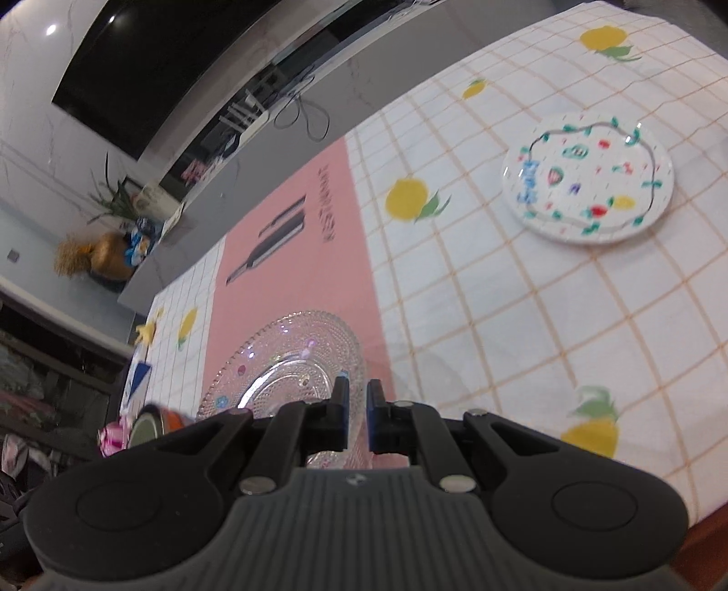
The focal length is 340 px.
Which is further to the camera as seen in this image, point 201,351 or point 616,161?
point 201,351

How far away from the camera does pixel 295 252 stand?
1.330 feet

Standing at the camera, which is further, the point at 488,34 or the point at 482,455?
the point at 488,34

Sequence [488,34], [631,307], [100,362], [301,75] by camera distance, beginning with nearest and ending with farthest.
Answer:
[631,307], [488,34], [301,75], [100,362]

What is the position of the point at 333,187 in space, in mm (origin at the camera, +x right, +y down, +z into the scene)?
(-33, -153, 421)

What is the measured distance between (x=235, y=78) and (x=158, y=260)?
1125mm

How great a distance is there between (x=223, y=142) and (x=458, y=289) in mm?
1691

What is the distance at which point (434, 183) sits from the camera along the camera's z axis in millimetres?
307

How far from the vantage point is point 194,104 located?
4.323ft

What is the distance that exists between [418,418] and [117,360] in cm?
279.4

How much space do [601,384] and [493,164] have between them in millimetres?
209

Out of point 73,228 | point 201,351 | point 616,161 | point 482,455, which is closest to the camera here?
point 482,455

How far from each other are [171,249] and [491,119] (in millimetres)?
1872

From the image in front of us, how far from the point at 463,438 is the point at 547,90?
0.361m

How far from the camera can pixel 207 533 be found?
0.040 meters

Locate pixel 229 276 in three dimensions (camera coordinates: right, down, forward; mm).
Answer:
(-203, -47, 505)

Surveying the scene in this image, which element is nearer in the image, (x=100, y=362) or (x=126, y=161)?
(x=126, y=161)

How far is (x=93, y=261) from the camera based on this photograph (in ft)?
5.606

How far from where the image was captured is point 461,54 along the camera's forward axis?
1074mm

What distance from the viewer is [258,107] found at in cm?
134.0

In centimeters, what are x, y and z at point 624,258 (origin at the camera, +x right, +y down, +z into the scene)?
(17.0, -3.0, 16.7)

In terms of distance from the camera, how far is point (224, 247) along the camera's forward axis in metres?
0.577

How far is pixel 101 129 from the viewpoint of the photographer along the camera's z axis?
1.179 m
